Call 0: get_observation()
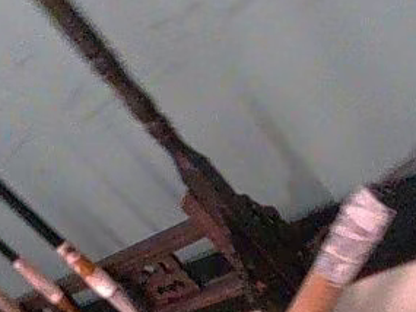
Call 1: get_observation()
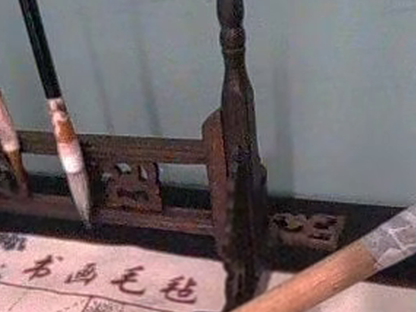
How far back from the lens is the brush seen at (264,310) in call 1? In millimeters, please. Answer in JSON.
{"answer_mm": 208}

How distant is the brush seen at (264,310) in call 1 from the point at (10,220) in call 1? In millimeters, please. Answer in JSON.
{"answer_mm": 314}

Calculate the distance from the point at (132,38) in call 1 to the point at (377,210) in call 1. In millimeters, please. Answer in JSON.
{"answer_mm": 224}

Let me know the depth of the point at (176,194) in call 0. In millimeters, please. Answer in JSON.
{"answer_mm": 486}

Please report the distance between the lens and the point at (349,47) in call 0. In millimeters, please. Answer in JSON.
{"answer_mm": 374}

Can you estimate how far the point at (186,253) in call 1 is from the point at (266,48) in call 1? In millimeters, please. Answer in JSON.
{"answer_mm": 153}

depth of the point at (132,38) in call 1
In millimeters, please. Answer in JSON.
{"answer_mm": 442}

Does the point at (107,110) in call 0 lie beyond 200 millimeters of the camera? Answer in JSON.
{"answer": true}

